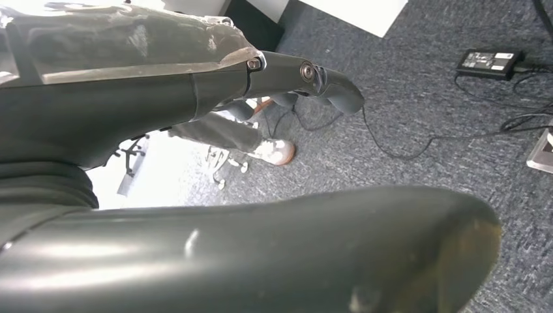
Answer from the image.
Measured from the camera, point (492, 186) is 43 centimetres away.
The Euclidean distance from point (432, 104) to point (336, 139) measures 23 centimetres.
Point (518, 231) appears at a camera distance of 39 centimetres.
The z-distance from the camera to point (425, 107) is 57 centimetres.
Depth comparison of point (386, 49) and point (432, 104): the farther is point (386, 49).
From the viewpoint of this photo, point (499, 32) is 51 centimetres away.
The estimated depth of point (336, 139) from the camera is 72 centimetres.
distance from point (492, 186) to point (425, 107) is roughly 20 centimetres
